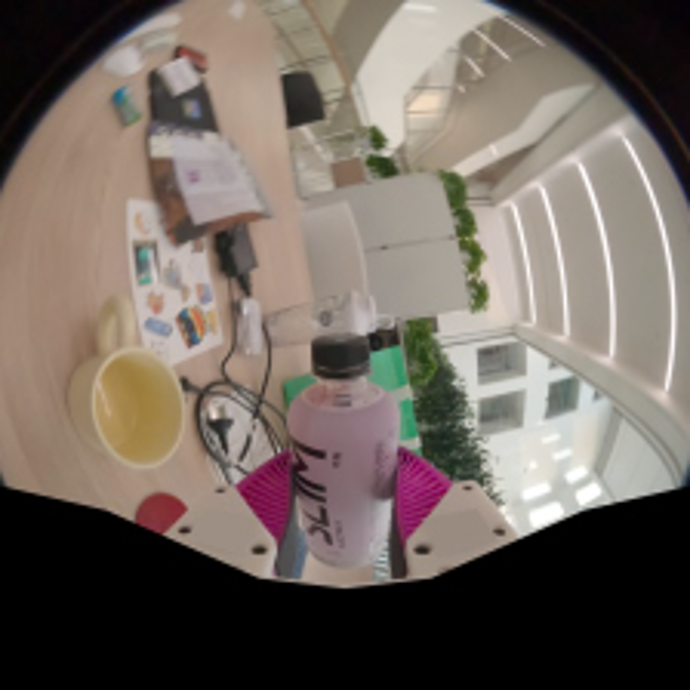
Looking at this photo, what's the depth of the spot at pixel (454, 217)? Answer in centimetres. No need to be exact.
Seen from the camera, the spot at pixel (454, 217) lies at a depth of 259 cm.
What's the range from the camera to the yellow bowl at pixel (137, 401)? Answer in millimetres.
The camera is separated from the yellow bowl at pixel (137, 401) by 193 mm.
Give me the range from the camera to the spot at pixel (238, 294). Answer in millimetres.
From where the picture was taken, the spot at pixel (238, 294) is about 457 mm away.
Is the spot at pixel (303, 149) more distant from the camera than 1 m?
Yes.
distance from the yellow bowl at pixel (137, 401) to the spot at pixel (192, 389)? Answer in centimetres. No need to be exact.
Taking depth into account, the yellow bowl at pixel (137, 401) and the spot at pixel (192, 389) are 12 cm apart.
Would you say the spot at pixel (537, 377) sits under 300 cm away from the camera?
No.
